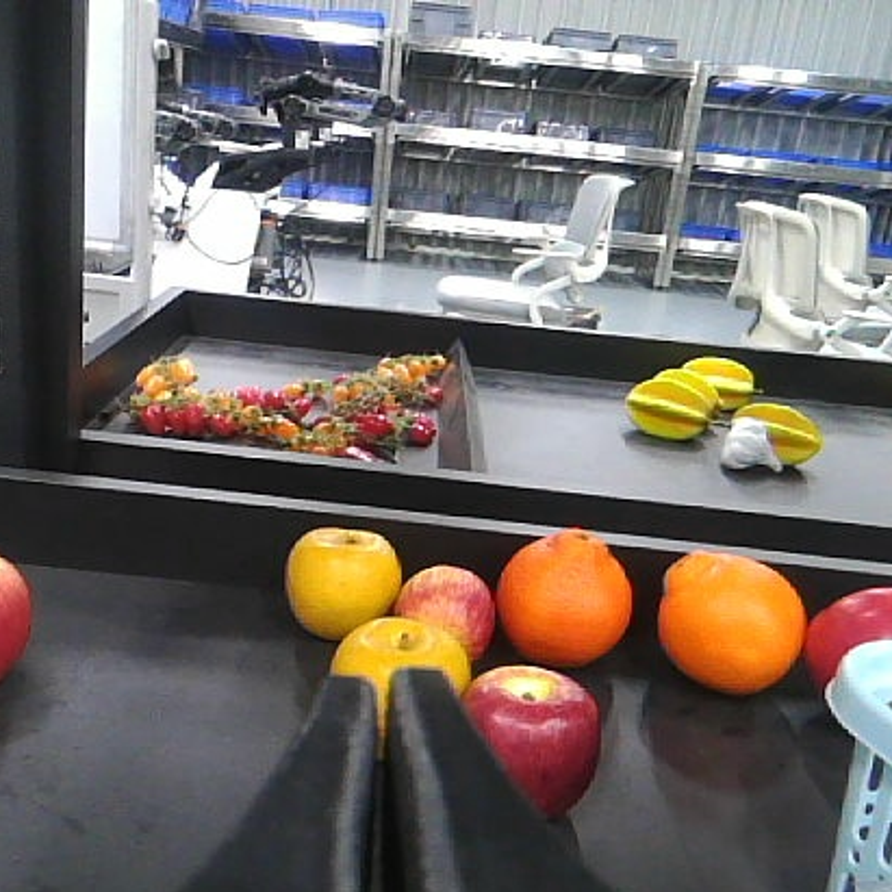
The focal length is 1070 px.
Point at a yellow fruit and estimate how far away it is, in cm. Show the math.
Pixel: (343, 576)
Edges: (285, 583), (400, 583)
Apparent size = 400 - 285 = 115 px
Physical size ≈ 8.1 cm
Distance from the camera = focal length · physical size / apparent size = 1070 · 8.1 / 115 = 75.4 cm
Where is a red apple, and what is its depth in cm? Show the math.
Pixel: (448, 597)
Edges: (411, 580), (494, 628)
Apparent size = √((494 - 411)² + (628 - 580)²) = 96 px
Physical size ≈ 6.4 cm
Distance from the camera = focal length · physical size / apparent size = 1070 · 6.4 / 96 = 71.3 cm
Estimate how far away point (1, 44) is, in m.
0.743
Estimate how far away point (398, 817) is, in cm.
9.5
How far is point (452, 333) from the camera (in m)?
1.562
